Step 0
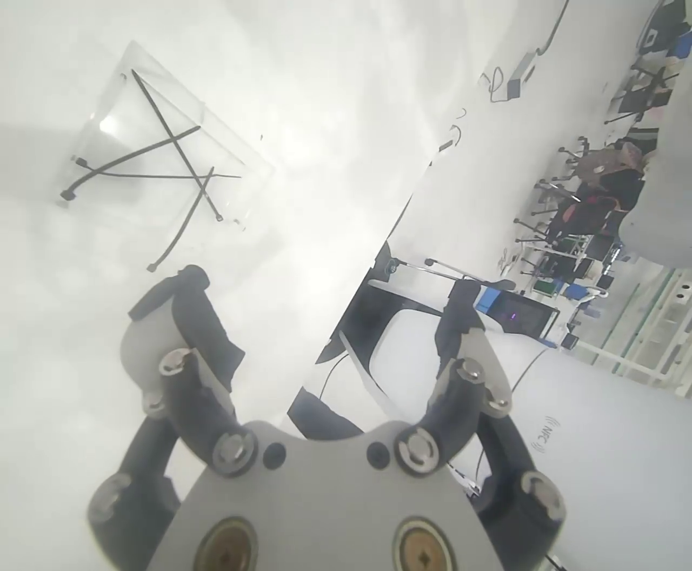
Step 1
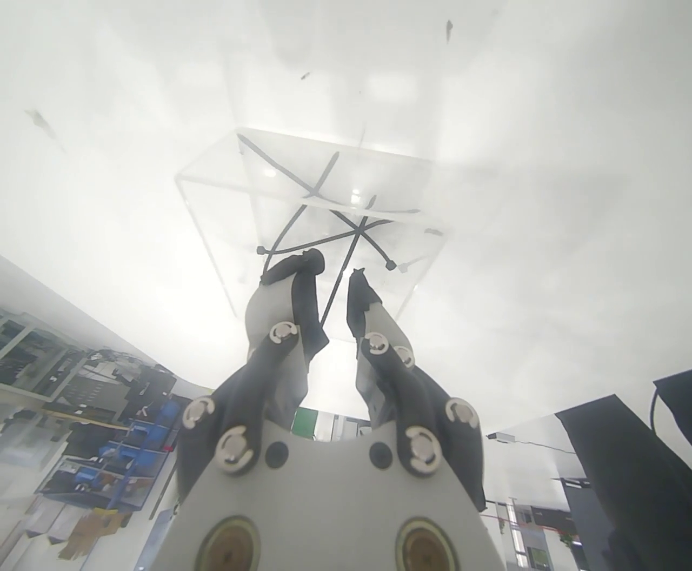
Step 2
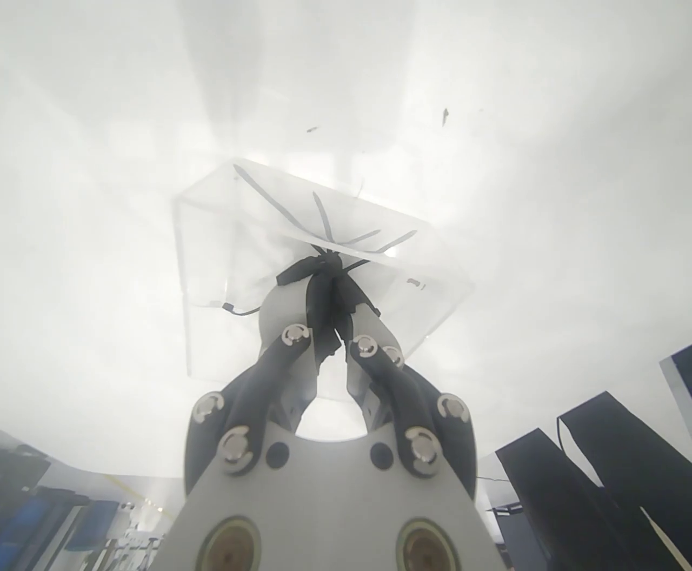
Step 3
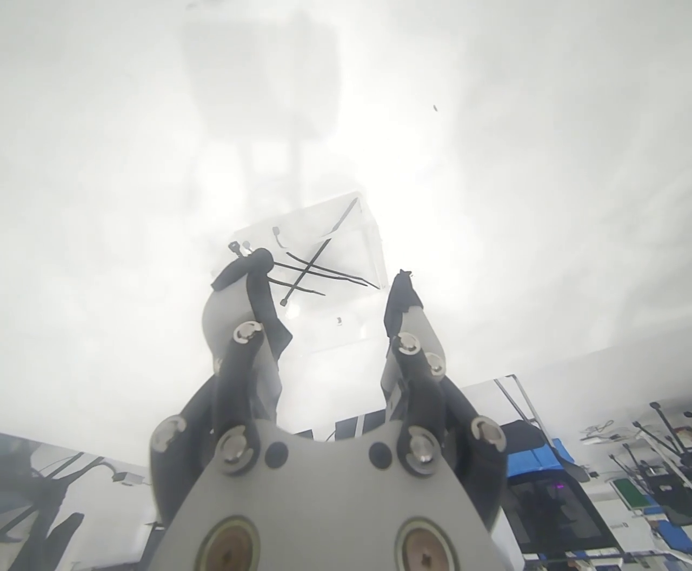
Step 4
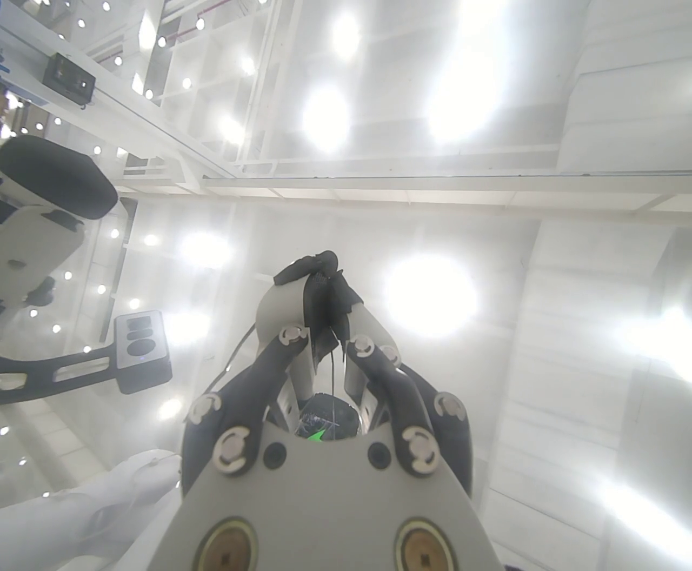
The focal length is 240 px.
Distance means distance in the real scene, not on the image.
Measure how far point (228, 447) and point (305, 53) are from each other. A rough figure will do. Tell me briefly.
The distance of point (228, 447) from point (305, 53) is about 18 feet.

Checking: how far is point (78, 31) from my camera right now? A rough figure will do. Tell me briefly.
The range from the camera to point (78, 31) is 15 feet.

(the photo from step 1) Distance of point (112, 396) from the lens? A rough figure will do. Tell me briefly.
Point (112, 396) is at a depth of 11 feet.

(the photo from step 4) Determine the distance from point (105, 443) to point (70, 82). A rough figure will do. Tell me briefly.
Straight-line distance, point (105, 443) to point (70, 82): 21 feet.

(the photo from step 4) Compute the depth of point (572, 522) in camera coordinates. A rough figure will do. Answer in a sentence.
Seen from the camera, point (572, 522) lies at a depth of 8 feet.

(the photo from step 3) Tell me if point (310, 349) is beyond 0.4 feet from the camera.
Yep

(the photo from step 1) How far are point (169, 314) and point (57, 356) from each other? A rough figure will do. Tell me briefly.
Point (169, 314) and point (57, 356) sit about 14 feet from each other.

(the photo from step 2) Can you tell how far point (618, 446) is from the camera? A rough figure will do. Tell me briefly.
By my estimate, point (618, 446) is 2 feet from the camera.

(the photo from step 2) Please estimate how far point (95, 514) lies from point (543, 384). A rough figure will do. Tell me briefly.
Between point (95, 514) and point (543, 384), the distance is 21 feet.

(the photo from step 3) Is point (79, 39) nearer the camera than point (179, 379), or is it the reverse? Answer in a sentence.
Comparing point (79, 39) with point (179, 379), the nearer to the camera is point (79, 39).

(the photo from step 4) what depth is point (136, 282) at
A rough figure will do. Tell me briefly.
The depth of point (136, 282) is 18 feet.

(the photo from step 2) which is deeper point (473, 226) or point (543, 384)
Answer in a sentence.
Comparing how far point (473, 226) and point (543, 384) are from the camera, the farther is point (543, 384).

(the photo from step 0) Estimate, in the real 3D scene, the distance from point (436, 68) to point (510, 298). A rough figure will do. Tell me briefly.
The distance of point (436, 68) from point (510, 298) is about 5 feet.

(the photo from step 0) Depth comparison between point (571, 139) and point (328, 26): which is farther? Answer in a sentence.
Out of point (571, 139) and point (328, 26), the one further from the camera is point (571, 139).

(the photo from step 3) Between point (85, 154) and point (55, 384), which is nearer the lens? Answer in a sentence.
Of point (55, 384) and point (85, 154), the lower depth value goes to point (85, 154).

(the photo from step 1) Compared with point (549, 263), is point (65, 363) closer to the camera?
Nope

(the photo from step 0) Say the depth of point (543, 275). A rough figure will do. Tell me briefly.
Point (543, 275) is at a depth of 15 feet.

